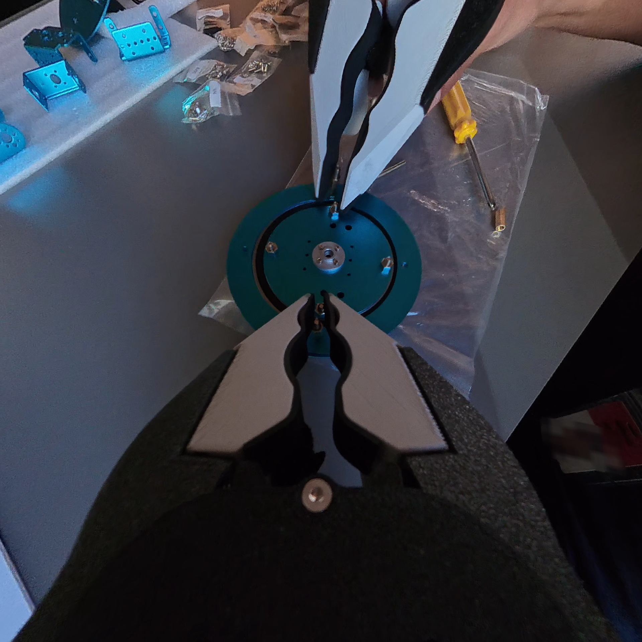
(1) Can you tell me whether the yellow-handled screwdriver at (458, 114) or the silver hub at (326, 259) is closer to the camera?
Solution: silver hub
(2) What's the distance from my viewpoint to the grey table at (104, 243), in millimeters? Digits only.
Solution: 221
(3) Which has the lower depth value, the loose brass spacer at (500, 217) or the spot at pixel (92, 83)?
Solution: loose brass spacer at (500, 217)
(4) From where the camera stands, is the spot at pixel (549, 363) or the spot at pixel (242, 162) closer?
Solution: spot at pixel (549, 363)
(5) For my depth test, please say which of the spot at pixel (443, 100) and the spot at pixel (575, 287) is the farther object.
Solution: spot at pixel (443, 100)
(6) Tell me the distance from the viewpoint to the spot at pixel (155, 172). Answer in millimeters. Digits only.
Solution: 245
